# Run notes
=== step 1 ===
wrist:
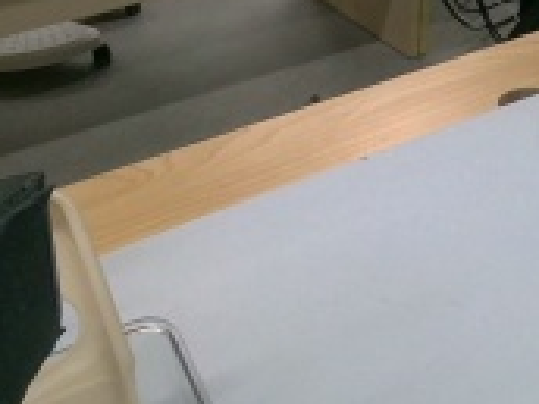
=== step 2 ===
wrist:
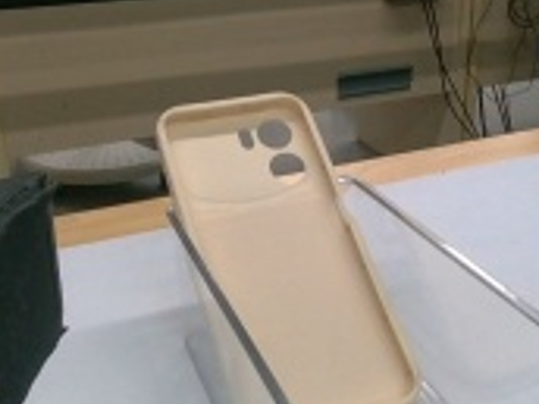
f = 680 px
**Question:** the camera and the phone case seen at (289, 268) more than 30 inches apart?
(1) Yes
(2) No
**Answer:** (2) No

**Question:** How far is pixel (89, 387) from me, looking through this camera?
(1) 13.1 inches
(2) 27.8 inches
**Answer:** (1) 13.1 inches

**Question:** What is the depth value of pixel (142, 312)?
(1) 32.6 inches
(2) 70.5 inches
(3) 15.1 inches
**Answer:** (3) 15.1 inches

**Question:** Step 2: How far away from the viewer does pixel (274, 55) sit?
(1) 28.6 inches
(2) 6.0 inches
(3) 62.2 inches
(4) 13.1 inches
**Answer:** (3) 62.2 inches

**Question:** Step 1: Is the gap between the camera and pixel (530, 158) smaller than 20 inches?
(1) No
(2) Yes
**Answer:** (2) Yes

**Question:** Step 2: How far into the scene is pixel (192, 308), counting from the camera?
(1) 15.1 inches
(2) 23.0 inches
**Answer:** (1) 15.1 inches

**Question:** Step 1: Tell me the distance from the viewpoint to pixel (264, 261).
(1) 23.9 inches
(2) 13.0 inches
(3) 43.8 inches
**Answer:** (2) 13.0 inches

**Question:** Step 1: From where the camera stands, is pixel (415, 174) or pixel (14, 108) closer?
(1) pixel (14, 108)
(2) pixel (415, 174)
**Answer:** (2) pixel (415, 174)

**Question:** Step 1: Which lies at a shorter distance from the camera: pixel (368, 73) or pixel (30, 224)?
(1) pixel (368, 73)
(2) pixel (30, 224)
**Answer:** (2) pixel (30, 224)

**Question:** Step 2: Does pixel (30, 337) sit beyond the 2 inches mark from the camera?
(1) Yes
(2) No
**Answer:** (1) Yes

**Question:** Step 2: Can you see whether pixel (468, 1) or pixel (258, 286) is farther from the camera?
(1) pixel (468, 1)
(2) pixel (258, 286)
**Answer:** (1) pixel (468, 1)

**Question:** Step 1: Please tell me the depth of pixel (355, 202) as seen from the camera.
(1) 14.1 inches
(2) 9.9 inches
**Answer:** (1) 14.1 inches

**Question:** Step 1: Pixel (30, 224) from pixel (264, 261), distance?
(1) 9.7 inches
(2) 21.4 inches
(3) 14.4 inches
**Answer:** (1) 9.7 inches

